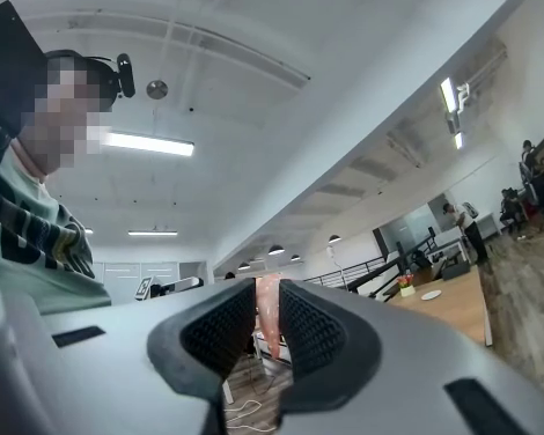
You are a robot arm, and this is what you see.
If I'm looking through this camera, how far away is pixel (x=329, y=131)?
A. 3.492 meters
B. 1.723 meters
B.
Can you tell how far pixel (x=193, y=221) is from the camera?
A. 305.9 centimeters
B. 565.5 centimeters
B.
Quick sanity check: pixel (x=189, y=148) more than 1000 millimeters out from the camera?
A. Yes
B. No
A.
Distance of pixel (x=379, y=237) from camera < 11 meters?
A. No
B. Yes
B.
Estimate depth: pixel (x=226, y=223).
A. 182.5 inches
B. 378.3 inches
A.
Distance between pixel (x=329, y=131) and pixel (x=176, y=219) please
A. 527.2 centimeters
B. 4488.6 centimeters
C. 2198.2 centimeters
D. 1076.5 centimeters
A.
